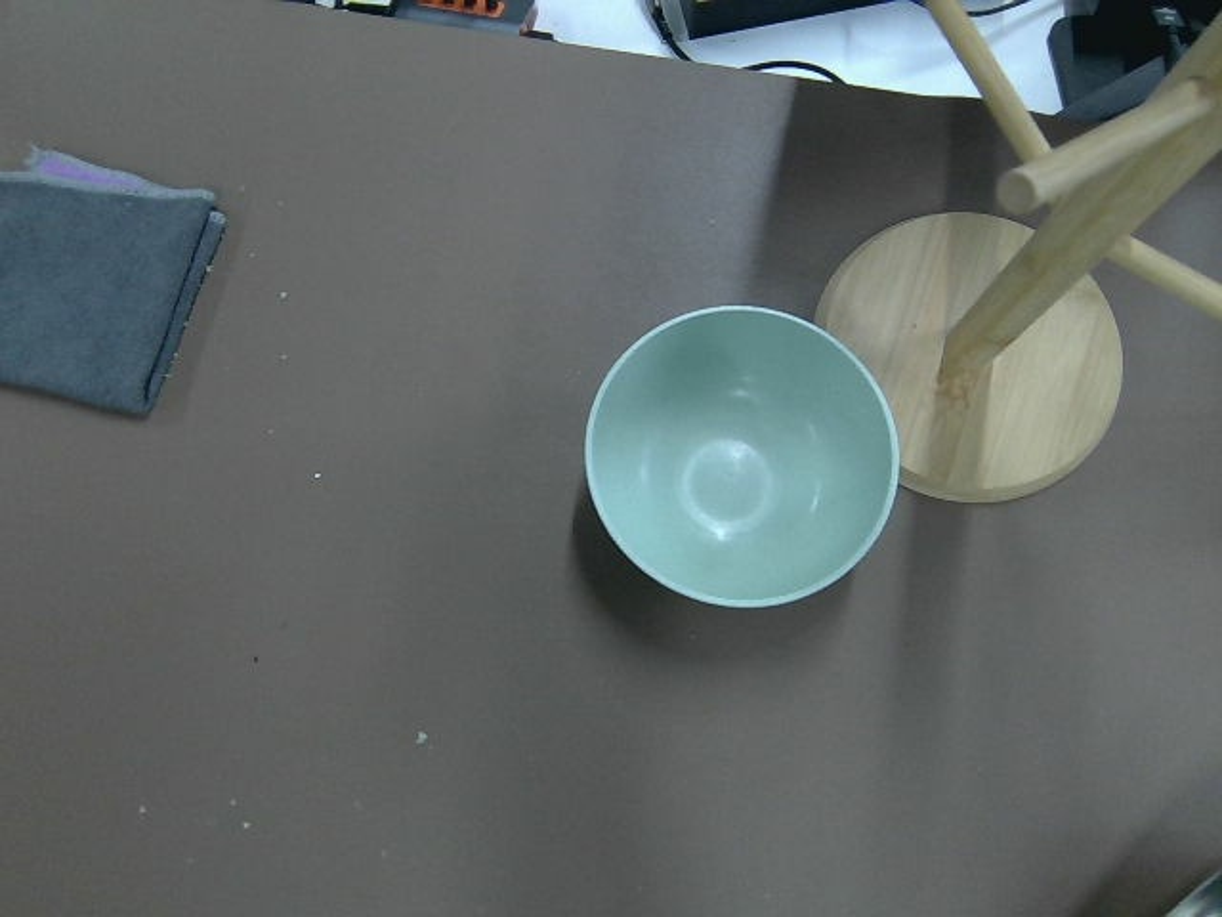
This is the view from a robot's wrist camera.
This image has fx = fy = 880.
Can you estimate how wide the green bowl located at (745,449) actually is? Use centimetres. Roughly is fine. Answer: About 13 cm, judging by the image.
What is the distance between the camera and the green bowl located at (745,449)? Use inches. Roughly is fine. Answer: About 17 in.
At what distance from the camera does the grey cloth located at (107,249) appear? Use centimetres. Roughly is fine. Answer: 47 cm, roughly.
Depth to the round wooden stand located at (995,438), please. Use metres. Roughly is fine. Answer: About 0.43 m from the camera.
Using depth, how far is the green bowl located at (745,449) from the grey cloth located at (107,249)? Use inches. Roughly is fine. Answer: My estimate is 14 in.
